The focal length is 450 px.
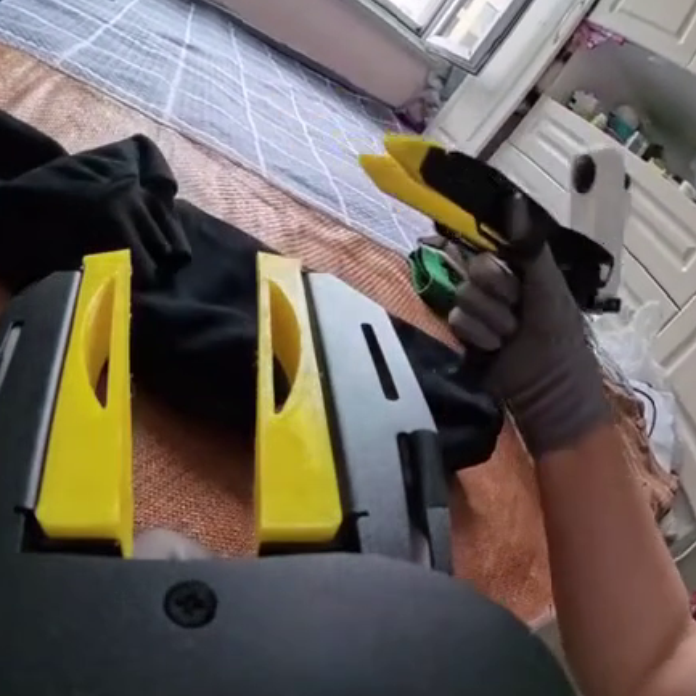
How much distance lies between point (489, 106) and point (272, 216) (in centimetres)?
203.0

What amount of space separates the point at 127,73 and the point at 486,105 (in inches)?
82.32

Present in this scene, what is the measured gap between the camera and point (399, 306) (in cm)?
89.1

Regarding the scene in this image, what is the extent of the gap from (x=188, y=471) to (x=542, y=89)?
2.507 m

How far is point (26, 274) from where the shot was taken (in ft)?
0.984

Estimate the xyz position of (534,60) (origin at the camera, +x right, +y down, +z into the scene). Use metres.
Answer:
(1.064, -1.366, 2.000)

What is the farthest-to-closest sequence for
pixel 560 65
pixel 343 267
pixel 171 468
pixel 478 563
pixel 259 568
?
pixel 560 65
pixel 343 267
pixel 478 563
pixel 171 468
pixel 259 568

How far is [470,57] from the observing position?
2.223 metres

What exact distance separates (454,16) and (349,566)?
11.064 ft

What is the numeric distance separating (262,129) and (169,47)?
0.417 m

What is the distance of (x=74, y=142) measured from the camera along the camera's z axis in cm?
49.2

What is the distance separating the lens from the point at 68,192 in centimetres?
29.6

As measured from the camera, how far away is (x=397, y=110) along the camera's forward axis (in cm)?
275.9

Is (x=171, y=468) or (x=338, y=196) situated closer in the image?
(x=171, y=468)

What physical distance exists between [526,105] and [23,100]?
2362 mm

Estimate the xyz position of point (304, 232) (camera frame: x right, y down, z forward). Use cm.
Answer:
(-7.5, -21.2, 82.1)

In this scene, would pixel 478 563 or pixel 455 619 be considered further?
pixel 478 563

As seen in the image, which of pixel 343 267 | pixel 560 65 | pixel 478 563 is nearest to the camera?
pixel 478 563

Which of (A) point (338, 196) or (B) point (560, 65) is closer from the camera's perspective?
(A) point (338, 196)

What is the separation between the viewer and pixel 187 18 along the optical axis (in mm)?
1489

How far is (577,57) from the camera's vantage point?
196.9 cm

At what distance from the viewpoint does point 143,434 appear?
318 mm

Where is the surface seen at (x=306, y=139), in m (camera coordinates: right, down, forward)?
(-0.103, -0.631, 1.291)
